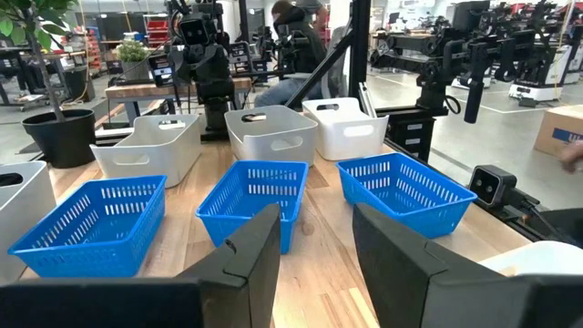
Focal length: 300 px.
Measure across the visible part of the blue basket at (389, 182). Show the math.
Actual size: about 17.4 cm
Opposite edges: (339, 162), (462, 216)
Apparent size = sqrt((462 - 339)^2 + (216 - 162)^2) = 134 px
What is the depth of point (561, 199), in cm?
210.7
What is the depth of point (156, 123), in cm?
63.6
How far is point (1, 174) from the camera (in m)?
0.414
